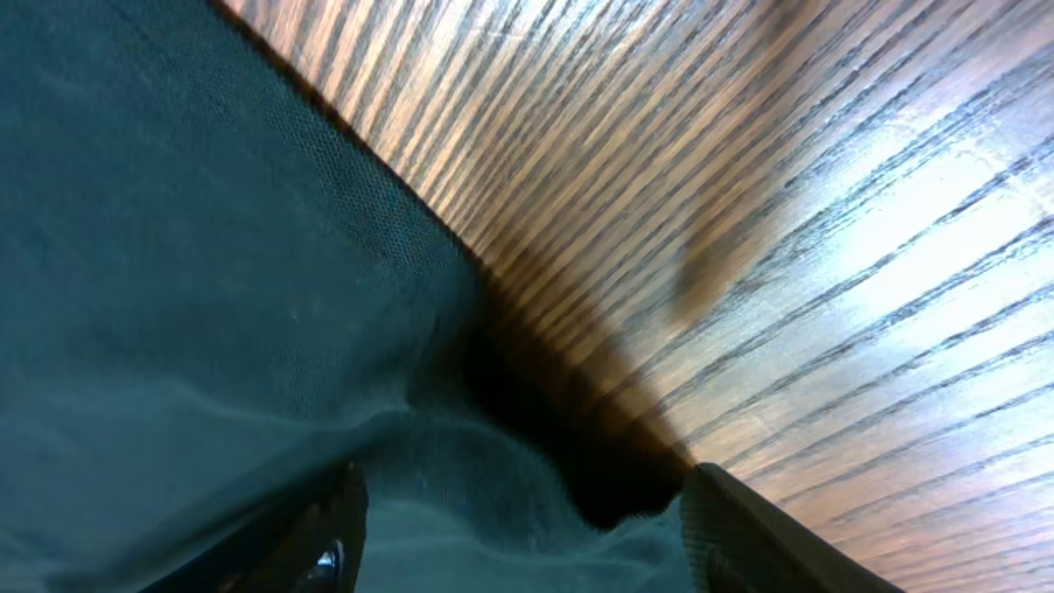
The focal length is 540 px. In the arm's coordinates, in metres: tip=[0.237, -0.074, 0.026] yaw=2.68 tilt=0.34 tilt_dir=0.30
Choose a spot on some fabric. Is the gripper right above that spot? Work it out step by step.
Fabric: pixel (239, 287)
Spot straight below the gripper: (561, 354)
Offset right in the image ≈ -0.083 m
Offset up in the image ≈ 0.005 m
Image right, in the arm's axes = (cos(yaw), sin(yaw)) = (cos(2.68), sin(2.68)) = (-0.895, 0.445)
Image up, in the arm's axes = (-sin(yaw), cos(yaw)) = (-0.445, -0.895)
Move = offset right × image right + offset up × image up = -0.083 × (-0.895, 0.445) + 0.005 × (-0.445, -0.895) = (0.072, -0.041) m
Target = tip + move = (0.237, -0.074) + (0.072, -0.041) = (0.309, -0.115) m
Distance to move = √(0.072² + (-0.041)²) = 0.083 m
Lined up (within 0.02 m)? 0.083 ≥ 0.02, so no
